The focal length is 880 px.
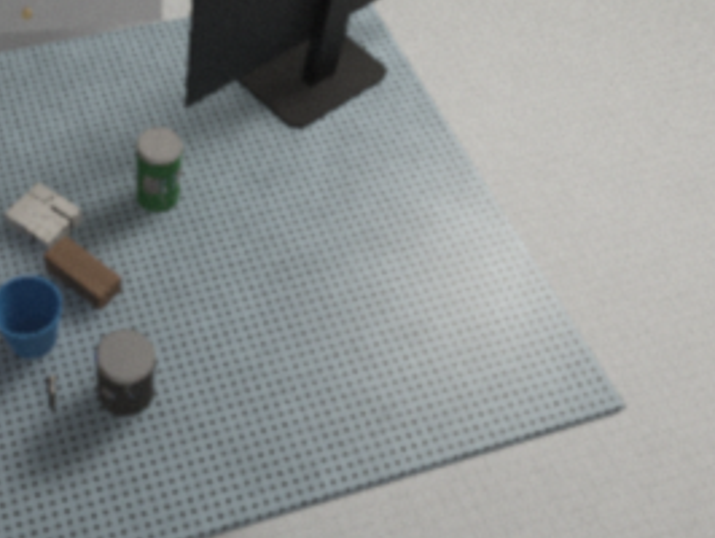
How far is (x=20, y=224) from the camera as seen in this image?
1.187 meters

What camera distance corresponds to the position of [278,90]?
4.743 feet

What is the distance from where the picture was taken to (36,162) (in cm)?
128.2

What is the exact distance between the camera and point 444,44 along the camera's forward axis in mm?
2777

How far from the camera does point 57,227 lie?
1.197 meters

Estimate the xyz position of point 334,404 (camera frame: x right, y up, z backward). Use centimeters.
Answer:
(-3.4, -17.7, -117.2)

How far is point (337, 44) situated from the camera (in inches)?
56.04

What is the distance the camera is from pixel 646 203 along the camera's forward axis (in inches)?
101.28

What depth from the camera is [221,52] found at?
124.1cm
